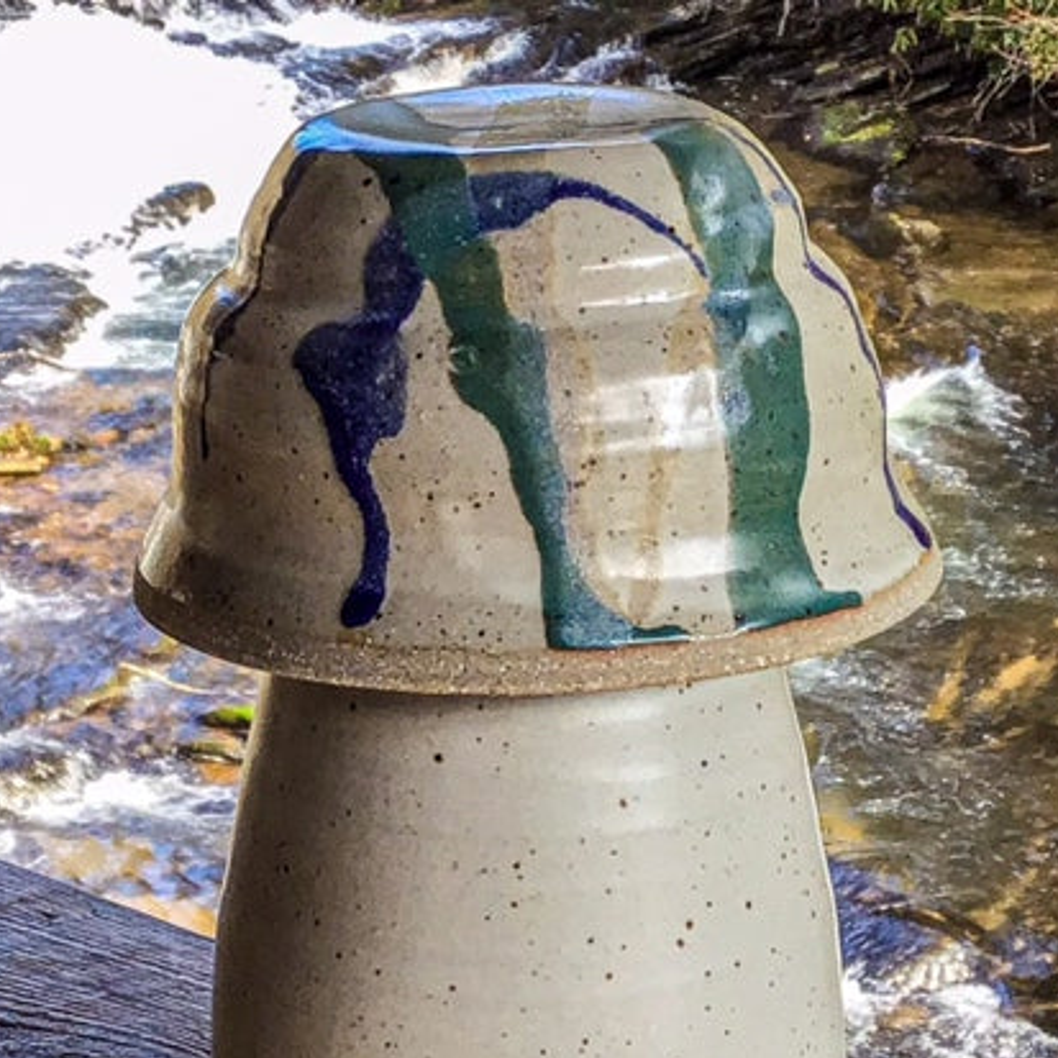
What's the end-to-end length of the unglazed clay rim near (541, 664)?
Looks like 14.3 cm.
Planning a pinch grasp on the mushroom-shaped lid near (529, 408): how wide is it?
Looks like 12.9 cm.
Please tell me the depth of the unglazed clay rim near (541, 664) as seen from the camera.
Depth: 66.6 cm.
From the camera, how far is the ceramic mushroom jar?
It's about 68.8 cm away.
